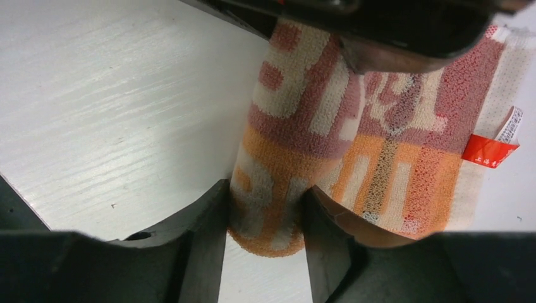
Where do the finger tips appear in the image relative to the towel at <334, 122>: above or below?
below

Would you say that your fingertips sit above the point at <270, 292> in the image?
yes

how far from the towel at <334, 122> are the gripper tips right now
about 57 millimeters

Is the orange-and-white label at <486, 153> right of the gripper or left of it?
right

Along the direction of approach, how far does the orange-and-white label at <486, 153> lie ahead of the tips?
about 15 millimeters

